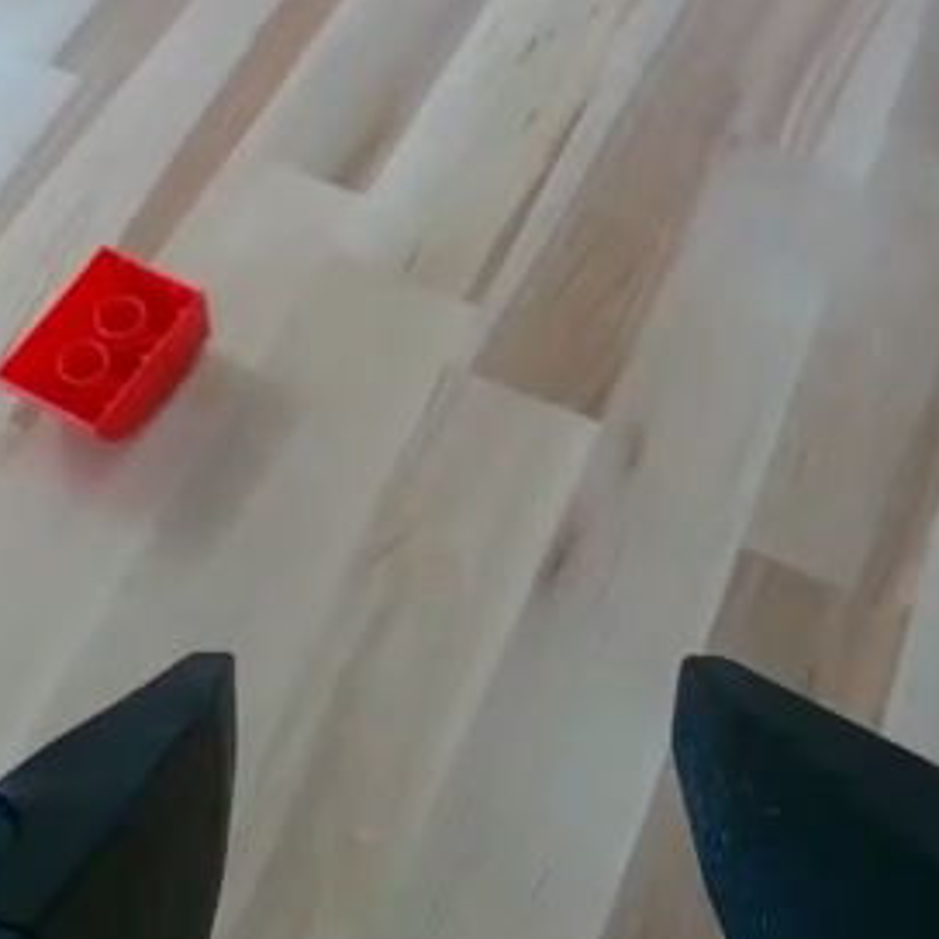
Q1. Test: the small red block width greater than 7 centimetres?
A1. no

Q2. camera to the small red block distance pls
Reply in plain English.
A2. Maybe 27.7 centimetres.

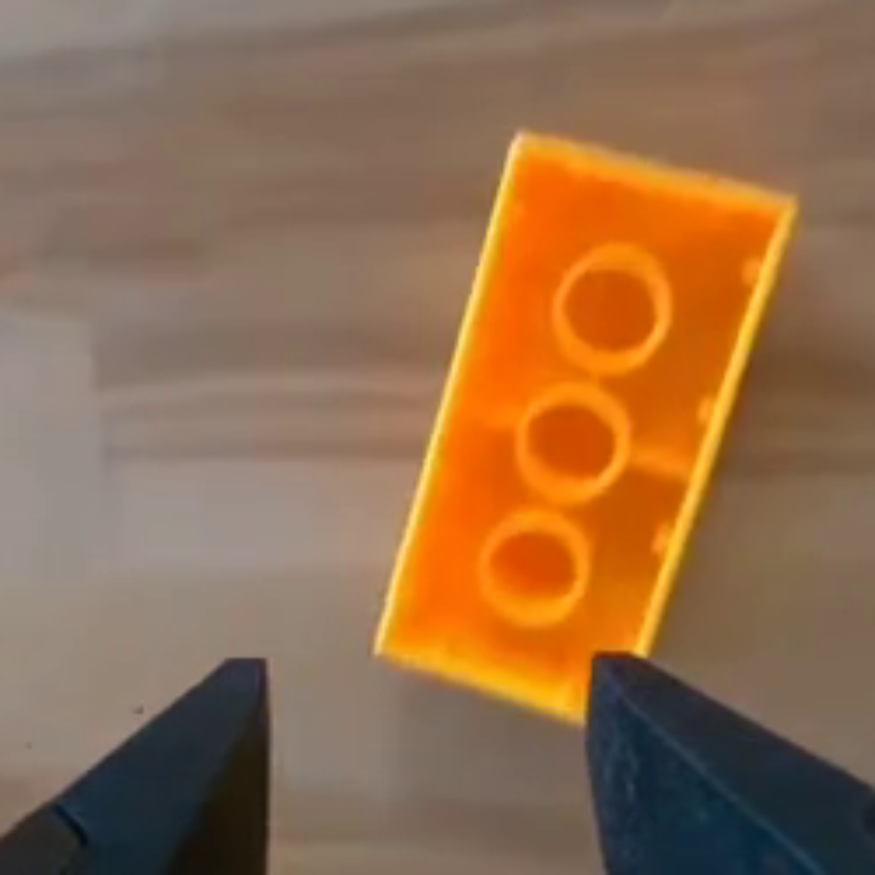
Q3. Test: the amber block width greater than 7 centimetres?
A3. no

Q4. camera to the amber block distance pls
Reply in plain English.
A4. Maybe 13.6 centimetres.

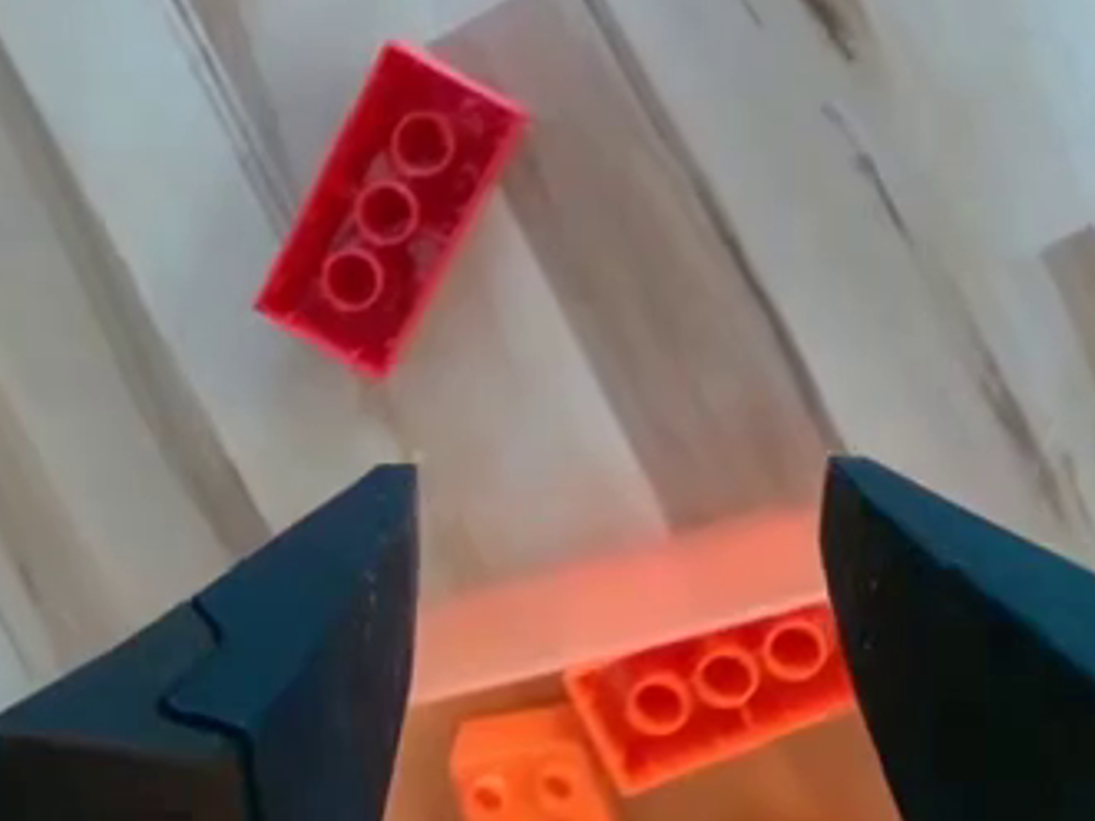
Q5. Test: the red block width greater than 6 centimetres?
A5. no

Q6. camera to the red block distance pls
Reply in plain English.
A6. Maybe 22.7 centimetres.

